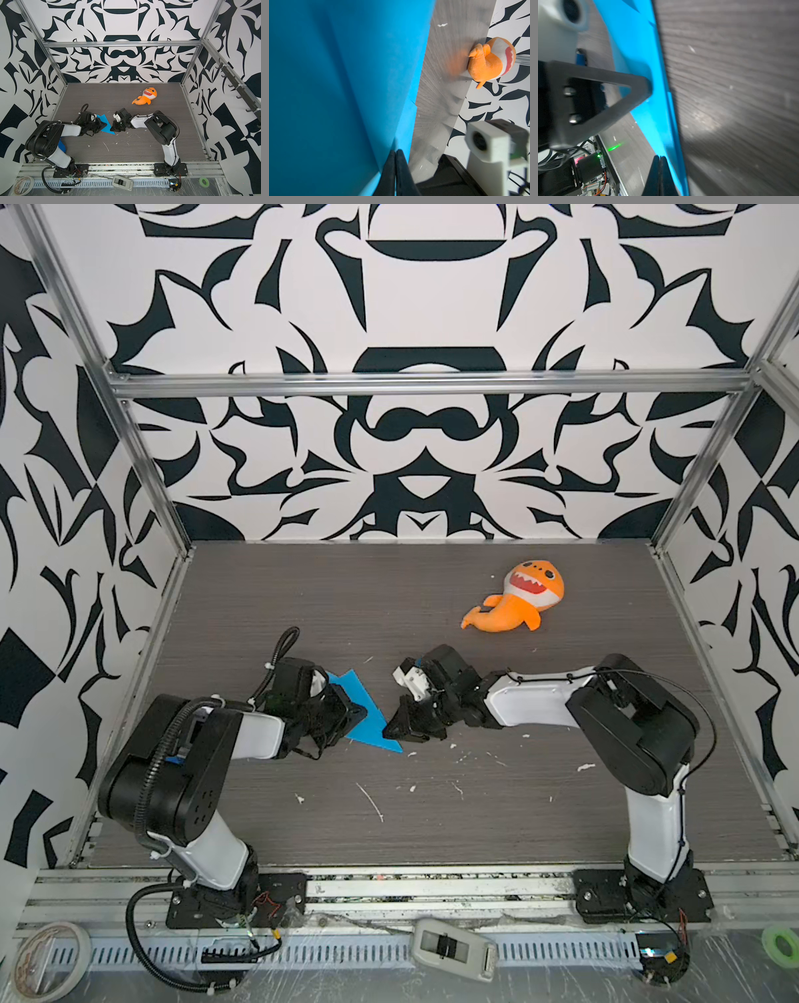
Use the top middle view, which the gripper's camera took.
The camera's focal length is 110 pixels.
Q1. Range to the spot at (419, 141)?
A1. Around 6.6 inches

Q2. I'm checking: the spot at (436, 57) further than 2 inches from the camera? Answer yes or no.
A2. Yes

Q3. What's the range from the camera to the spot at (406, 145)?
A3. Around 4.7 inches

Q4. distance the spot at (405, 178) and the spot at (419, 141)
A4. Around 4.2 inches

